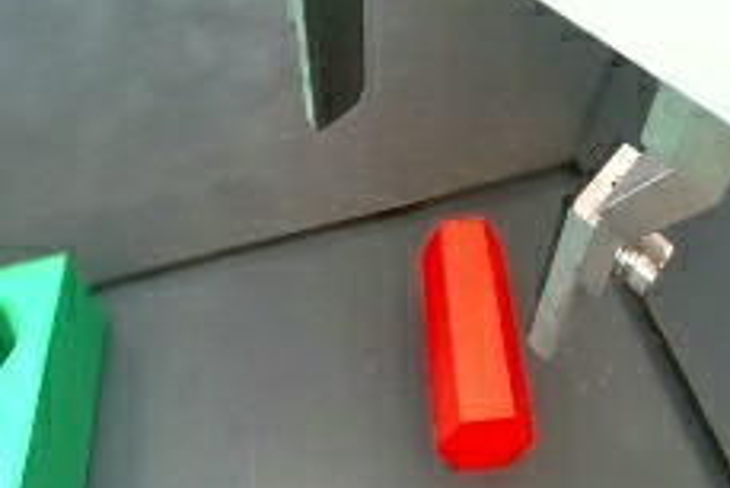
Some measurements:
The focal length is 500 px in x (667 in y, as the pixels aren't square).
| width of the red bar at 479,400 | 46 millimetres |
